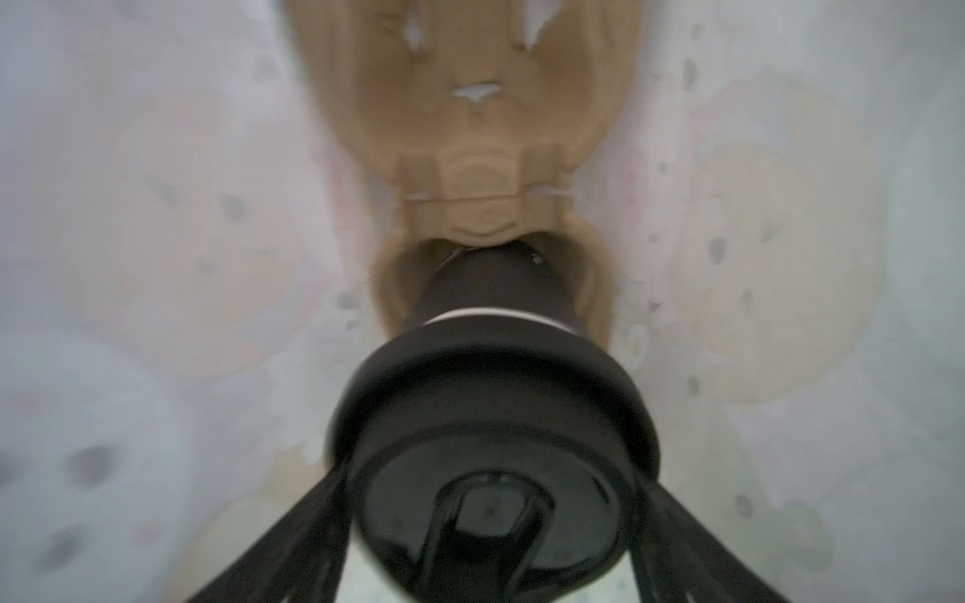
**Find the gripper displacement, left-right and up-down in the camera view, that aligns it with the brown pulp carrier seen at column 471, row 131. Answer in centimetres. No need to be exact. Return JSON. Positive means right and up.**
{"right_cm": -1, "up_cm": 8}

**What is the depth value of the brown pulp carrier seen at column 471, row 131 (centimetres)? No need to be exact. Return JSON.**
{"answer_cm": 13}

